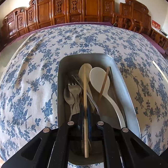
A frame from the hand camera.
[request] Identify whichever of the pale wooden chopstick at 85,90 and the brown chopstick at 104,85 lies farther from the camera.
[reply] The brown chopstick.
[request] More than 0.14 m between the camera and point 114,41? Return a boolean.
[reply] True
